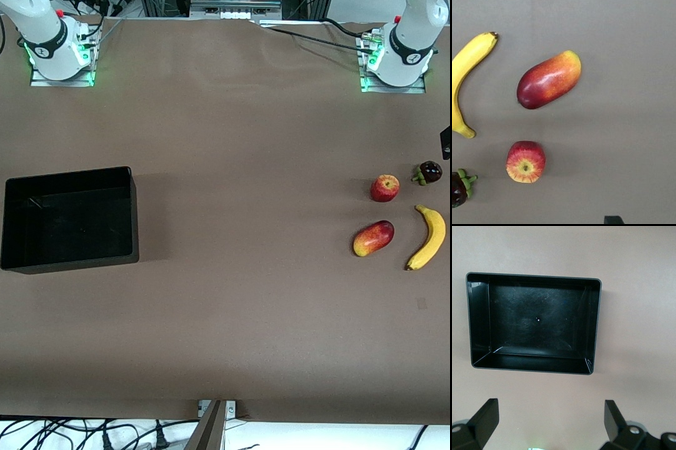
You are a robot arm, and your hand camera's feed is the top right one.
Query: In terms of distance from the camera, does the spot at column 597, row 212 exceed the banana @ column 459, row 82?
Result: yes
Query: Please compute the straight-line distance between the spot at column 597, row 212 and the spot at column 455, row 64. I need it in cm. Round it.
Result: 38cm
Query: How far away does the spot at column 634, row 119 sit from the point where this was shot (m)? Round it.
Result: 0.60m
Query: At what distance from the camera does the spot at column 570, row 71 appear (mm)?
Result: 519mm
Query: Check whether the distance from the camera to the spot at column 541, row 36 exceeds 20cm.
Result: yes
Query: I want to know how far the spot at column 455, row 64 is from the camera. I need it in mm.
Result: 516mm
